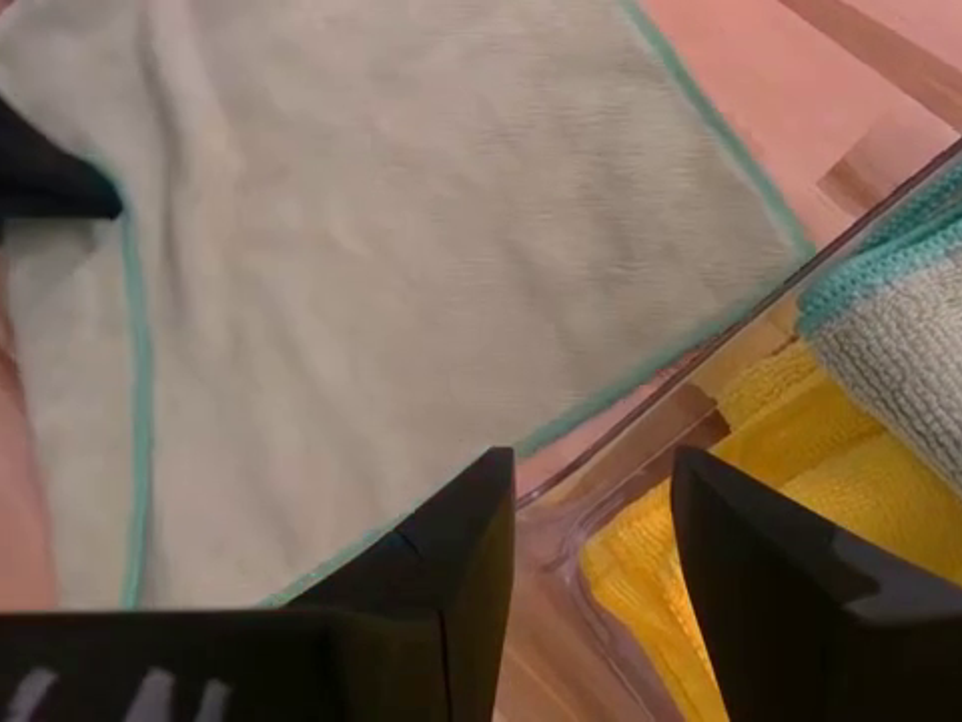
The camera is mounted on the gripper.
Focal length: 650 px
In the photo, the pale sage green microfiber towel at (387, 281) is found to the left of the gripper.
To be level with the pale sage green microfiber towel, the gripper must still advance 6.9 inches.
